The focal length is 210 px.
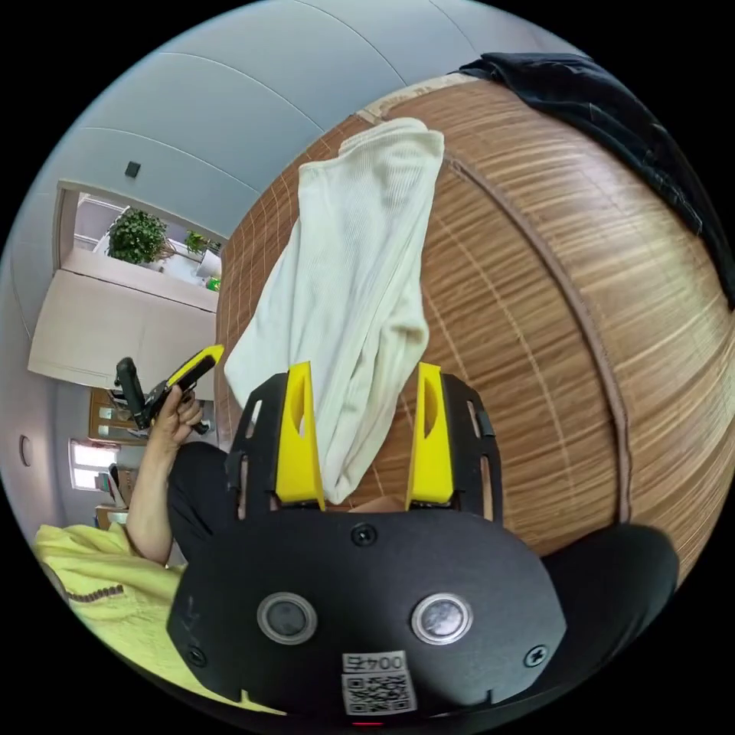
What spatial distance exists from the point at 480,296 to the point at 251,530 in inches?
8.81

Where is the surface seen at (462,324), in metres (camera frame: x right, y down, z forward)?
(0.086, -0.046, 0.189)

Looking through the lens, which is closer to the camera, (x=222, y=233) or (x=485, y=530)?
(x=485, y=530)

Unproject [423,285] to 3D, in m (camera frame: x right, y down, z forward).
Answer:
(0.055, -0.093, 0.213)

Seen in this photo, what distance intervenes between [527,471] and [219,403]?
2.102ft

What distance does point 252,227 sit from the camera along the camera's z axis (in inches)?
19.15

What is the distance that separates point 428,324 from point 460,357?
0.153 ft

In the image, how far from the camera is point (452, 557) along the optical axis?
0.126 feet

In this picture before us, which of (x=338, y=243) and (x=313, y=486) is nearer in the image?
(x=313, y=486)

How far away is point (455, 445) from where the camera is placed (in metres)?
0.074

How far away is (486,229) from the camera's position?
177mm

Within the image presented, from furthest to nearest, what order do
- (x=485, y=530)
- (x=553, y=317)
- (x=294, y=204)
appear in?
(x=294, y=204) > (x=553, y=317) > (x=485, y=530)

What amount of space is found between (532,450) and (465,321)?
131 millimetres

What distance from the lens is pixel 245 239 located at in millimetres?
497

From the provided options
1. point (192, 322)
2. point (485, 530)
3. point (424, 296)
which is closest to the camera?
point (485, 530)

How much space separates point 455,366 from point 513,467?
0.348 ft

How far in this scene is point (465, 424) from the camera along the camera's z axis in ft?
0.265

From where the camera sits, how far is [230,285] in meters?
0.503

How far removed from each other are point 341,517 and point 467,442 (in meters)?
0.053

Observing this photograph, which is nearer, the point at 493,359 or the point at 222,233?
the point at 493,359

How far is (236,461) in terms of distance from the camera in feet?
0.219

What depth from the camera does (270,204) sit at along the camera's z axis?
451mm

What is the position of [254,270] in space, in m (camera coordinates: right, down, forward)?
(-0.272, -0.238, 0.424)
